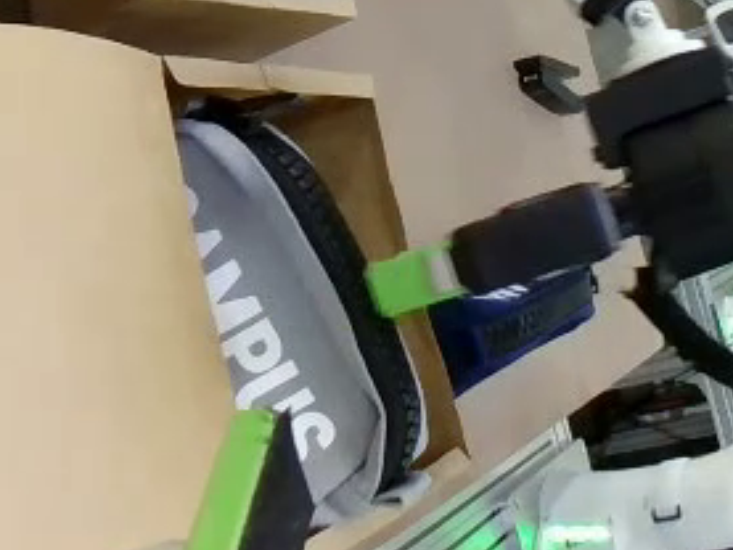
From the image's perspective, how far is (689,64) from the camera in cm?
37.5

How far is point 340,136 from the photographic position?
59.6cm

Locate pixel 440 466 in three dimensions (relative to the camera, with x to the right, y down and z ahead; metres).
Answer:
(0.041, 0.111, 0.549)

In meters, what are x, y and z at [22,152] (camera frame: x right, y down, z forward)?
(-0.127, -0.042, 0.336)

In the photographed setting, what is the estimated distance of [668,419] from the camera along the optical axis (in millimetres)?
2348

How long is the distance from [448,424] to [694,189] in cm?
25.9

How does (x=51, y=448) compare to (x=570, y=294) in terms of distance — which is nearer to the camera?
(x=51, y=448)

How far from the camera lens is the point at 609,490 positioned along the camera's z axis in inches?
41.73

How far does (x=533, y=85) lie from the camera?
98.6 centimetres

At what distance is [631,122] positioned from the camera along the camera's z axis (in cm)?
38.2

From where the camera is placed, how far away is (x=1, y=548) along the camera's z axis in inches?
10.88

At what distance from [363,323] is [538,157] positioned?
576 millimetres

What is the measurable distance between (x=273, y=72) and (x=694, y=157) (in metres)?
0.23

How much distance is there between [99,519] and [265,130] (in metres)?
0.22

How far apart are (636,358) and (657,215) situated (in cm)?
74.7

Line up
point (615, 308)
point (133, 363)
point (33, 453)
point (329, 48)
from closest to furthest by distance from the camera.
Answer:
point (33, 453), point (133, 363), point (329, 48), point (615, 308)

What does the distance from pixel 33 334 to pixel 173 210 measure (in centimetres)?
10.9

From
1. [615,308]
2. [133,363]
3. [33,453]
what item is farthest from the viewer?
[615,308]

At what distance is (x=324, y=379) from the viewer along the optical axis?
0.44 metres

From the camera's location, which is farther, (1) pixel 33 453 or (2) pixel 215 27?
(2) pixel 215 27

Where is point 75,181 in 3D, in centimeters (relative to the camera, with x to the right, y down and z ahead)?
(-11.2, -3.4, 35.7)

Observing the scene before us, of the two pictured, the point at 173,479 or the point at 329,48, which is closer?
the point at 173,479

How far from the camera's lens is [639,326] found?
111.2 centimetres
